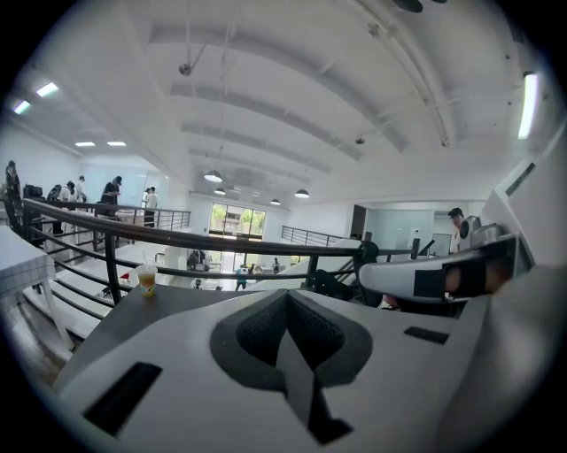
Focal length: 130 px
[INFO] deeper object, pixel (255, 159) vs pixel (346, 142): pixel (255, 159)
[INFO] deeper of pixel (392, 285) and pixel (306, 147): pixel (306, 147)
[INFO] pixel (405, 170) distance from lens: 3.01 m
[INFO] measured depth of pixel (172, 155): 3.37 m
[INFO] camera-to-pixel (202, 186) distance: 6.15 m
